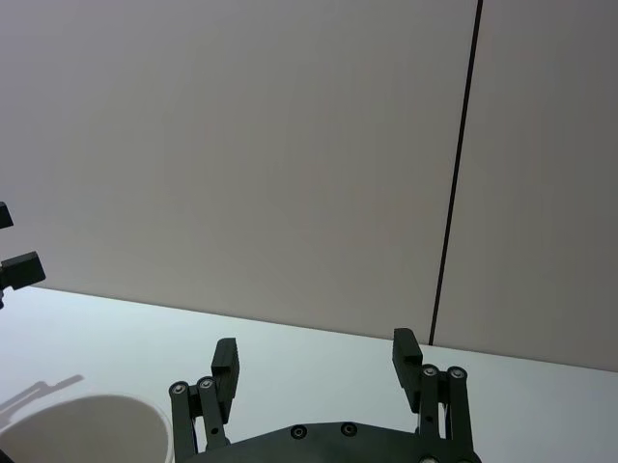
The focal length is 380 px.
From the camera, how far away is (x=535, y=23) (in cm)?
30.2

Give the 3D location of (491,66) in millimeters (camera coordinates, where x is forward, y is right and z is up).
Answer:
(320, 157, 141)

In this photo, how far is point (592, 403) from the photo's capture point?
13.41 inches

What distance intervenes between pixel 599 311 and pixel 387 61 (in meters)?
0.31

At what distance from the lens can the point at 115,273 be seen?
0.51m

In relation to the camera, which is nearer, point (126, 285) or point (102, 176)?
point (102, 176)

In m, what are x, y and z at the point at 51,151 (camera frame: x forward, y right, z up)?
(0.462, -0.313, 0.098)

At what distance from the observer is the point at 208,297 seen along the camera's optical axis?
482 millimetres

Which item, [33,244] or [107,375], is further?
[33,244]

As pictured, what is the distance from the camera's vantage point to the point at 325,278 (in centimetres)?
42.9

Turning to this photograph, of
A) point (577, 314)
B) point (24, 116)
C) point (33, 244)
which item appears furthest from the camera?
point (33, 244)

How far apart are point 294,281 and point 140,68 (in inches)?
11.19

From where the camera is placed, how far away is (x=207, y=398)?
12.9 cm

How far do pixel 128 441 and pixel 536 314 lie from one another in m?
0.38

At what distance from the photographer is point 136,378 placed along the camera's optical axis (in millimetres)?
379

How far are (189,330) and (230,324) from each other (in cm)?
4.8

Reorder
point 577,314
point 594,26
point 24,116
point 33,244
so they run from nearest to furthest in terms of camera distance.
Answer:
point 594,26
point 577,314
point 24,116
point 33,244

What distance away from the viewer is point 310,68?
0.36 m

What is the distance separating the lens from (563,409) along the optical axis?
1.099 ft

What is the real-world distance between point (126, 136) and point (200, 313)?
23.2 cm

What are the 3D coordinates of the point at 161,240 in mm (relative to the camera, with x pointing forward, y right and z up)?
(469, -179, -11)

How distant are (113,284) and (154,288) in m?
0.06

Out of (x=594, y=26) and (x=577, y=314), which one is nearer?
(x=594, y=26)
